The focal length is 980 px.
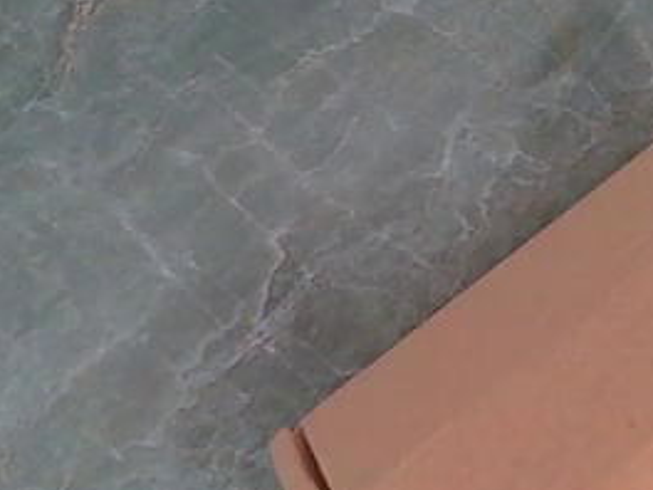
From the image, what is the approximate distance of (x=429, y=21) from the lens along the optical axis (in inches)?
8.91

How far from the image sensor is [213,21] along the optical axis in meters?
0.225

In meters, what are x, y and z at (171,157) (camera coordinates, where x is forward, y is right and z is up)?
(0.223, -0.035, 0.019)

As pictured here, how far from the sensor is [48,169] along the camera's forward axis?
0.221 metres

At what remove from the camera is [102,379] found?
0.719 feet

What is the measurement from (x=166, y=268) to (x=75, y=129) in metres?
0.037

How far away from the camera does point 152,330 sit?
220 mm

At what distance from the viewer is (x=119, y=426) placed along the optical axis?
0.219 meters

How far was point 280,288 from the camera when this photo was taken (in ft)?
0.728

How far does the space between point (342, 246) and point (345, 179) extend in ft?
0.049

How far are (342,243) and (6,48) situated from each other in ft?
0.282

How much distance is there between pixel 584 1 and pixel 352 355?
9.6cm

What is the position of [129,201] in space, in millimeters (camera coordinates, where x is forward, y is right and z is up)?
(222, -44, 9)

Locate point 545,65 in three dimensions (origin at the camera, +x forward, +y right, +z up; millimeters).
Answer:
(227, 50, 40)

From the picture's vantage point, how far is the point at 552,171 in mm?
226

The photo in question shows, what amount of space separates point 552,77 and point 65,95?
110 mm

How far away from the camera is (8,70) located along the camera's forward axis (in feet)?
0.729

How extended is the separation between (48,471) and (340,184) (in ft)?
0.305
